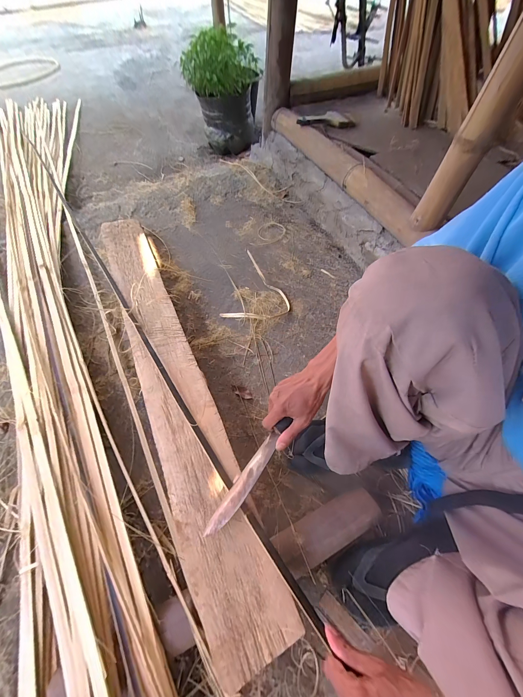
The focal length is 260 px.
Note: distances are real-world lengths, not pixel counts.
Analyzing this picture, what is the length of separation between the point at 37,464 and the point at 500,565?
27.32 inches

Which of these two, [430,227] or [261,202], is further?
[261,202]

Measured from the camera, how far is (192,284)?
804 millimetres

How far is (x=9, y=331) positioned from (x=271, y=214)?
34.67 inches

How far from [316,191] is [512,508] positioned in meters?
0.988

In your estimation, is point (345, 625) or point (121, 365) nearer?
point (345, 625)

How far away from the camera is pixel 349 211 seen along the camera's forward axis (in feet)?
2.756

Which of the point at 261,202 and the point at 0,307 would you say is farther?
the point at 261,202

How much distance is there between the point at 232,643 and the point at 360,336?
1.442ft

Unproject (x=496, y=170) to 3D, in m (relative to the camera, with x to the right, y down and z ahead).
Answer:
(0.748, -0.566, 0.829)

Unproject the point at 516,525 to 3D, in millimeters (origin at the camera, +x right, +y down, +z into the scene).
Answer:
(260, 181, 266)

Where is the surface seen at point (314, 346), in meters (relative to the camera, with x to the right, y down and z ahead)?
(0.144, -0.005, 0.712)

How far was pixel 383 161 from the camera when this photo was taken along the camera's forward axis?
0.835 metres

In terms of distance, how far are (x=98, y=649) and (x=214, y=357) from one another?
0.521 meters

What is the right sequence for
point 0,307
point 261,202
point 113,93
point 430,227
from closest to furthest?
point 430,227, point 0,307, point 261,202, point 113,93

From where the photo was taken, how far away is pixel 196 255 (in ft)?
2.858

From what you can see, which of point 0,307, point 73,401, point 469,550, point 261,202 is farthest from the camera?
point 261,202

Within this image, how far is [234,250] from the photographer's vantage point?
89.3cm

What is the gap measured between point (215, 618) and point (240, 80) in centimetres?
156.4

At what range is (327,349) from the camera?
0.445 m

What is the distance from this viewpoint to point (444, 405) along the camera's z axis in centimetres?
21.3

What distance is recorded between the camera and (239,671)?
0.331 metres

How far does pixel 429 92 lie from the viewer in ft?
3.153
